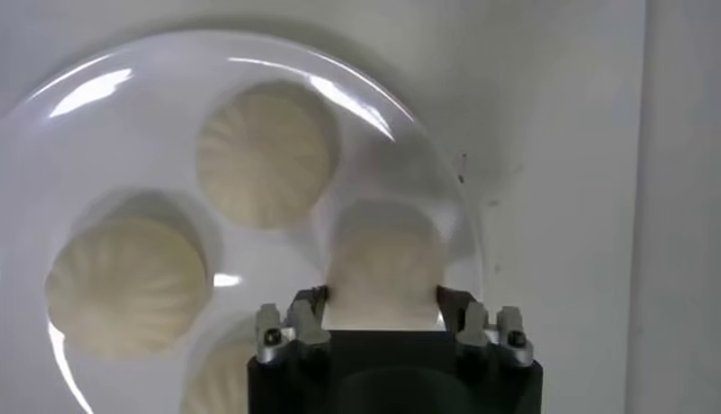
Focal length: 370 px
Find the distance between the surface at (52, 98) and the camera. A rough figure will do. 0.20m
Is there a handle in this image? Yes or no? no
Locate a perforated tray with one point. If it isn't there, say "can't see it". can't see it
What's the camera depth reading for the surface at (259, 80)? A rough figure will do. 0.22m
